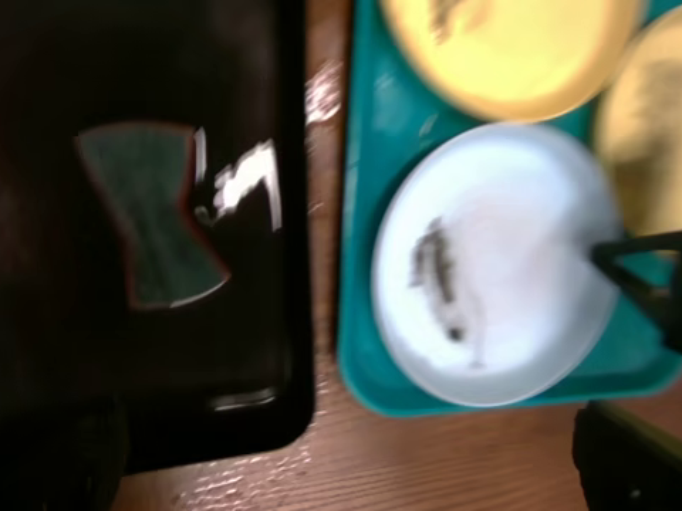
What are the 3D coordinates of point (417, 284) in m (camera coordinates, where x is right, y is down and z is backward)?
(0.050, 0.019, -0.301)

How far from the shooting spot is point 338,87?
0.274m

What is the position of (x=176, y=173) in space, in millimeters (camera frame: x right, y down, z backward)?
(-89, -44, -253)

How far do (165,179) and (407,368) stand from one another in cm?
18.4

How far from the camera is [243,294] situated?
0.890 ft

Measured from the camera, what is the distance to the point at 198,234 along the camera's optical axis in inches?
10.22

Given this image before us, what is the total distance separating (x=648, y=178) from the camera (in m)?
0.343

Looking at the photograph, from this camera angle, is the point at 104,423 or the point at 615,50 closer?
the point at 104,423

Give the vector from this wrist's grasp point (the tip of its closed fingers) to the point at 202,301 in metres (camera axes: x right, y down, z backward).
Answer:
(-0.080, -0.008, -0.170)

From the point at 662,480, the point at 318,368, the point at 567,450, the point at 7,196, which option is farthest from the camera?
the point at 567,450

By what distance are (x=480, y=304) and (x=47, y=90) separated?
0.282 meters

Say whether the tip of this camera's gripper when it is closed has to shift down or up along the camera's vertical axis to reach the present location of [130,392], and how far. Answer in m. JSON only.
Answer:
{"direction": "down", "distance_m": 0.043}

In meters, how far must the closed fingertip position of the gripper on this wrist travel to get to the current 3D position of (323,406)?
0.211

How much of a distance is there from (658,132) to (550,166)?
0.339 feet

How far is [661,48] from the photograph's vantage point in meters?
0.322

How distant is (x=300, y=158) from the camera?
26.6cm

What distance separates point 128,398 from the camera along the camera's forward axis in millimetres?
261

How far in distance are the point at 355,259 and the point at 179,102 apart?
0.134 metres

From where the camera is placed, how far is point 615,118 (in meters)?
0.325

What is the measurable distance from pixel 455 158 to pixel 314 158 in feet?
0.300

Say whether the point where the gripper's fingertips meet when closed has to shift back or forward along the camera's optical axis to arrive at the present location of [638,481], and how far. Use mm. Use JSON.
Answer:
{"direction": "back", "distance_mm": 21}

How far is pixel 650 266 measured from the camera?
0.349 metres

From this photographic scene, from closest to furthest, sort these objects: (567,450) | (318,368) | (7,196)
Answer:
(7,196), (318,368), (567,450)

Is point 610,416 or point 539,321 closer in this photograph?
point 610,416

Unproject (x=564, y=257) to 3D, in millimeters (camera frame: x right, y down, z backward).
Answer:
(163, 2, -331)

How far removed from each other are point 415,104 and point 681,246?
0.577 feet
